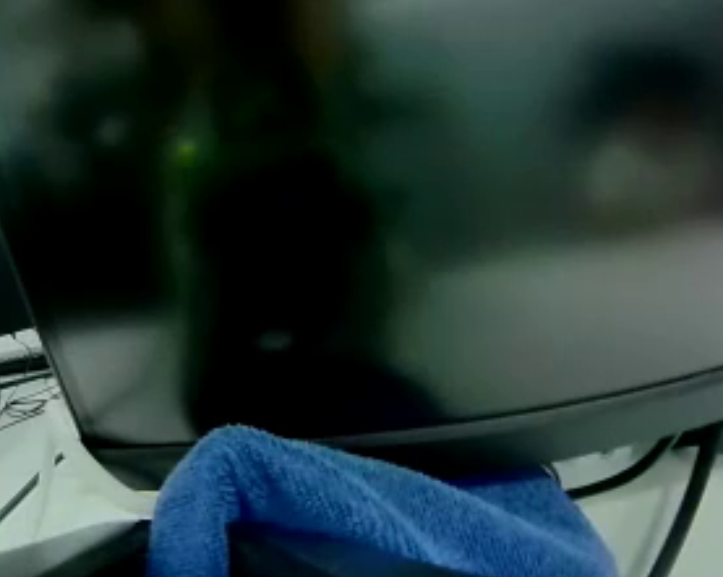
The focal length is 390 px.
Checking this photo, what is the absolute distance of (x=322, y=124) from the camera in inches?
3.44

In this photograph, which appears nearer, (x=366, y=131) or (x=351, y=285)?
(x=366, y=131)

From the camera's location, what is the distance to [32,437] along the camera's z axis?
0.30 meters

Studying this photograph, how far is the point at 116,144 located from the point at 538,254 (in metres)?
0.12

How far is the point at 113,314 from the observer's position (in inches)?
3.48

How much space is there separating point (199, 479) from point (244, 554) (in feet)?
0.07

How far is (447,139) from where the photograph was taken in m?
0.09

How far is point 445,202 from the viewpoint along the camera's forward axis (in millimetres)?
113

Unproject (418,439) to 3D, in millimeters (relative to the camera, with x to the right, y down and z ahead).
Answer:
(19, 45, 121)

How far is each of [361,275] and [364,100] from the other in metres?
0.04

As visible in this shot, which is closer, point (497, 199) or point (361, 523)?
point (361, 523)

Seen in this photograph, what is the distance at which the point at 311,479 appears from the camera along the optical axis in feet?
0.30

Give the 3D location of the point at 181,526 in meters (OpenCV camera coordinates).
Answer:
(-0.037, 0.055, 0.074)

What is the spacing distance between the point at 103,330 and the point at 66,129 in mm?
55

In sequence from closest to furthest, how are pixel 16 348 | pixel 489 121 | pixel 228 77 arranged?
pixel 228 77 → pixel 489 121 → pixel 16 348

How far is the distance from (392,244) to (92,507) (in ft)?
0.90

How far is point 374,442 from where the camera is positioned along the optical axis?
4.66 inches

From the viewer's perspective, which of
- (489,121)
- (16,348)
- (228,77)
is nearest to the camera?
(228,77)

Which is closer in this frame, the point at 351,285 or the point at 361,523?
the point at 361,523

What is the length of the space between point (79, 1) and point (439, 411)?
14.8cm

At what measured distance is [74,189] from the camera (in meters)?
0.09

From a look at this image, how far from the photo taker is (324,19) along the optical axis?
0.08m

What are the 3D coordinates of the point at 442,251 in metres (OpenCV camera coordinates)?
(0.022, -0.010, 0.115)
